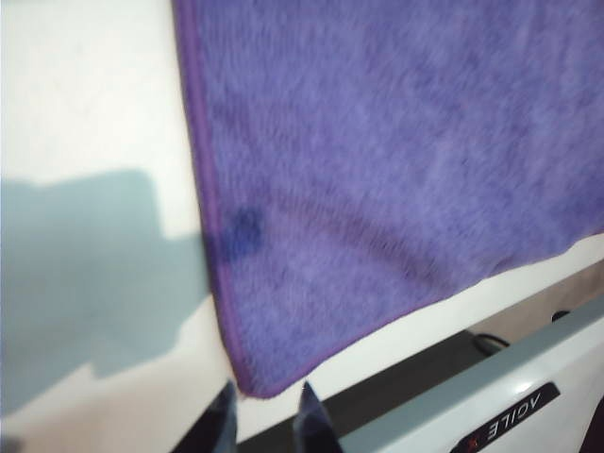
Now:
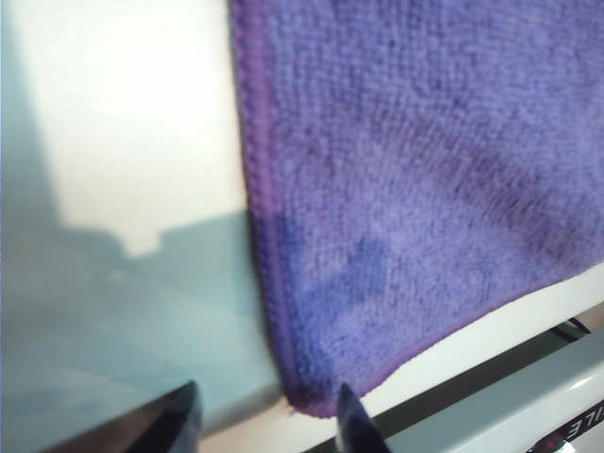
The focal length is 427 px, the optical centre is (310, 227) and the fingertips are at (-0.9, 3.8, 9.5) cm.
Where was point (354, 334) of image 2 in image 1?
[284, 338]
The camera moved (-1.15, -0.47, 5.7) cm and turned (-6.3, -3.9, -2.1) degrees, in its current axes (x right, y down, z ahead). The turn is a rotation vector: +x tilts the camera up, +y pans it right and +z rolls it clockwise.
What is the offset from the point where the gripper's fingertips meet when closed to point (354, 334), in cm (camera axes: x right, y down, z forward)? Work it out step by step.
Same point in image 1: (284, 338)
Lens distortion: small
With the camera's turn undone = (284, 338) rotated by (6.3, 3.9, 2.1) degrees = (310, 288)
Shift in y = 288 - 334 = -46 px
Pixels from centre = 288 - 227 = 61 px
Depth = (focal length * move down - pixels from centre * move ahead) / shift = (427 * (-0.47) - 61 * 5.7) / (-46) = (-200.69 - 347.7) / (-46) = -548.39 / (-46) = 11.9 cm
Right of the camera = (x - centre x) * depth / focal length = (354 - 310) * 11.9 / 427 = 1.2 cm
Down from the camera = (y - centre y) * depth / focal length = (334 - 227) * 11.9 / 427 = 3.0 cm
From the fingertips = (right, down, depth) - fingertips = (1.2, 3.0, 11.9) - (-0.9, 3.8, 9.5) = (2.1, -0.8, 2.4) cm
Would the fingertips close on that exact spot? no
